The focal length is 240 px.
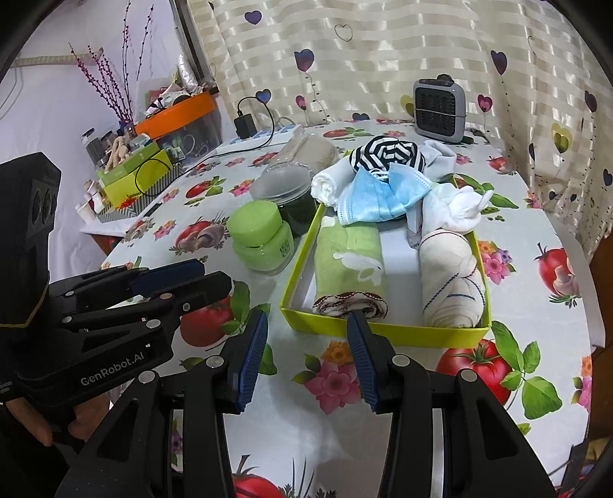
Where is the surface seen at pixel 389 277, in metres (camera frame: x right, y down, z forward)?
(0.075, 0.018, 0.200)

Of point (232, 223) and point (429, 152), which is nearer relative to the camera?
point (232, 223)

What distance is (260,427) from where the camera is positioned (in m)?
0.14

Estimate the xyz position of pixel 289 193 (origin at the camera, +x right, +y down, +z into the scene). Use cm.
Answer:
(-1.6, -6.4, 23.2)

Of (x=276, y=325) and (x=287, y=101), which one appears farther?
(x=287, y=101)

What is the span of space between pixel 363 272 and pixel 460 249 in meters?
0.08

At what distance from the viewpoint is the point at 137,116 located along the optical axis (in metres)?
0.55

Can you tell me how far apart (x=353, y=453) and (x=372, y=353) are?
93mm

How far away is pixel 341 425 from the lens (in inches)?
4.97

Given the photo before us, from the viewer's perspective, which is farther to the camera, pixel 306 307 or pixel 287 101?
pixel 287 101

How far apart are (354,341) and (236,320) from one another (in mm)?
138

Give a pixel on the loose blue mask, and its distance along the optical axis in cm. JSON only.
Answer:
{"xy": [379, 195], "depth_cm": 19.8}

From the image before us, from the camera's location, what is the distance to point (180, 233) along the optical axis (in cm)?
34.9

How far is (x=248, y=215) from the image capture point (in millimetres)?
215

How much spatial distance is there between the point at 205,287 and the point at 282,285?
9.9cm

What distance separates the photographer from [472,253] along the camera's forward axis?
0.16 m

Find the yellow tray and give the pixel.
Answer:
[383,333]

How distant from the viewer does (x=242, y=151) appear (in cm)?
58.7

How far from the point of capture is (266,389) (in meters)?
0.16
